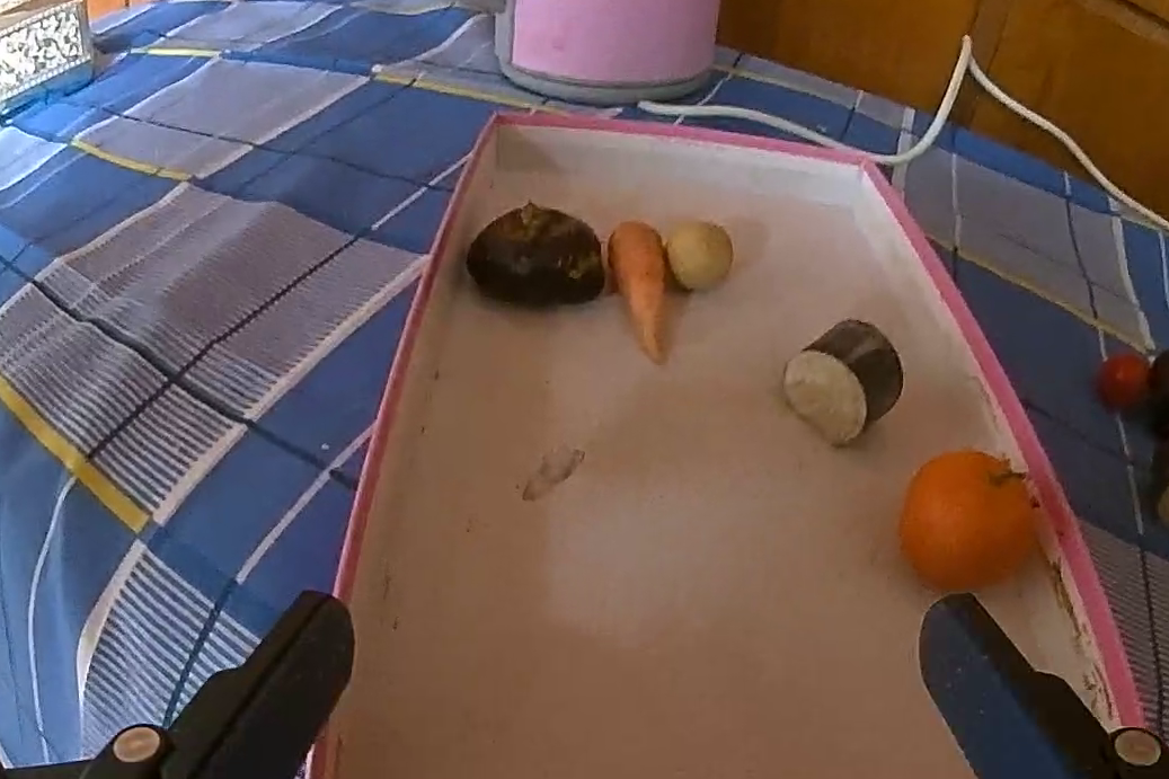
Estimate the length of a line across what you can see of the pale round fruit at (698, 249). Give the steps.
True size ≈ 2.6 cm
Endpoints: (694, 222), (706, 289)
Apparent size = √((706 - 694)² + (289 - 222)²) = 68 px
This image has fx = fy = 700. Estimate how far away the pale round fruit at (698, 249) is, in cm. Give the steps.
Depth = focal length · true size / apparent size = 700 · 2.6 / 68 = 26.8 cm
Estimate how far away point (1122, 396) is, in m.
0.264
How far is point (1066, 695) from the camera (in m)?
0.073
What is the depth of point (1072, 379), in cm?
28.0
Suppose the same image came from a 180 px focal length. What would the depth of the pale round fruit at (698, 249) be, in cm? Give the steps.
Depth = focal length · true size / apparent size = 180 · 2.6 / 68 = 6.9 cm
